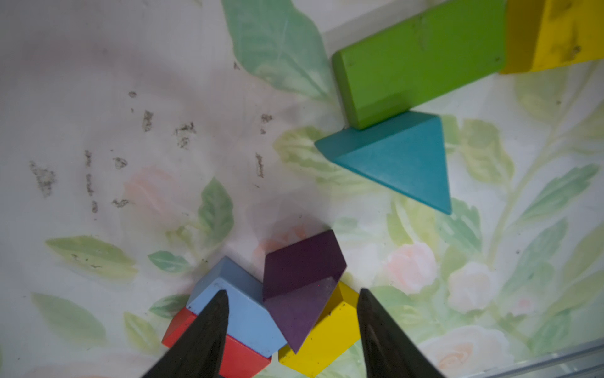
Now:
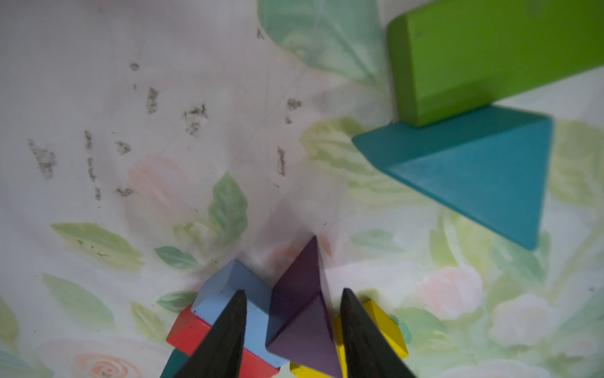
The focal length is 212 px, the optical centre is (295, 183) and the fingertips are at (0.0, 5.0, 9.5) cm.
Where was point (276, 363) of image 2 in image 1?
[267, 353]
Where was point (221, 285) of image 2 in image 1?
[213, 280]
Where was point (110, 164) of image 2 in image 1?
[108, 178]
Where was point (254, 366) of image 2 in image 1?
[246, 358]
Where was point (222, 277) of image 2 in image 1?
[213, 276]
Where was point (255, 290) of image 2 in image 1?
[245, 284]
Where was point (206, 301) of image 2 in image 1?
[198, 299]
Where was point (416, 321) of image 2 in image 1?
[387, 299]
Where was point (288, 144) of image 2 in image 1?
[264, 150]
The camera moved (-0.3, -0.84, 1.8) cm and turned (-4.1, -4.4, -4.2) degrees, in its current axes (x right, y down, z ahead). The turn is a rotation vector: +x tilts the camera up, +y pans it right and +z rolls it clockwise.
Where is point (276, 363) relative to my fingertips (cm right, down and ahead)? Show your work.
Match in image 1: (267, 353)
Lens distortion: small
Corrected for the turn = (267, 353) rotated by (4.1, 4.4, 4.2) degrees = (273, 326)
Shift in y = 326 - 363 = -37 px
Pixels from centre = 326 - 183 = 143 px
Depth = (focal length * move down - pixels from centre * move ahead) / shift = (212 * (-0.84) - 143 * 1.8) / (-37) = (-178.08 - 257.4) / (-37) = -435.48 / (-37) = 11.8 cm
Right of the camera ≈ -1.0 cm
Down from the camera ≈ 9.5 cm
From the fingertips = (right, down, depth) - fingertips = (-1.0, 9.5, 11.8) - (0.0, 5.0, 9.5) = (-1.0, 4.5, 2.3) cm
If I closed now, would that point be between the fingertips? no
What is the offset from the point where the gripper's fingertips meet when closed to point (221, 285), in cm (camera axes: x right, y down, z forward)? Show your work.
Match in image 1: (213, 280)
Lens distortion: small
Corrected for the turn = (213, 280) rotated by (4.1, 4.4, 4.2) degrees = (227, 255)
Shift in y = 255 - 285 = -30 px
Pixels from centre = 255 - 183 = 72 px
Depth = (focal length * move down - pixels from centre * move ahead) / shift = (212 * (-0.84) - 72 * 1.8) / (-30) = (-178.08 - 129.6) / (-30) = -307.68 / (-30) = 10.3 cm
Right of the camera ≈ -3.6 cm
Down from the camera ≈ 4.7 cm
From the fingertips = (right, down, depth) - fingertips = (-3.6, 4.7, 10.3) - (0.0, 5.0, 9.5) = (-3.6, -0.3, 0.8) cm
If I closed now, would that point be between the fingertips? maybe
